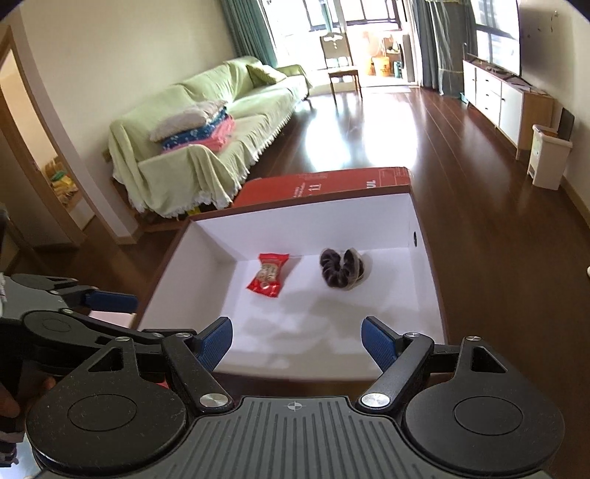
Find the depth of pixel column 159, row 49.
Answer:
Its depth is about 180.9 cm.
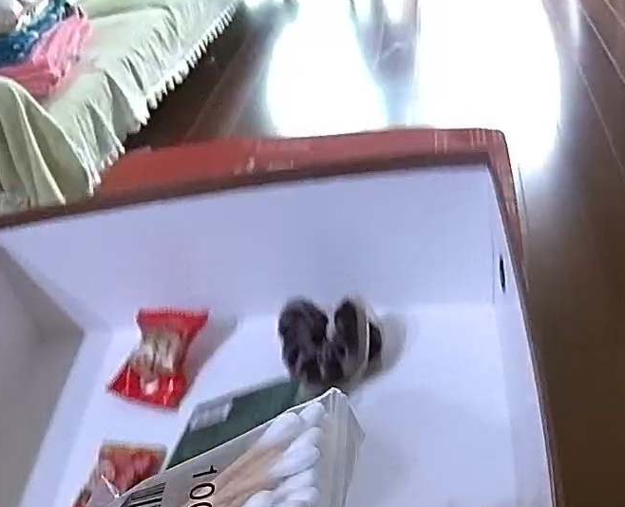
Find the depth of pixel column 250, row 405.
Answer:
Its depth is about 39.1 cm.
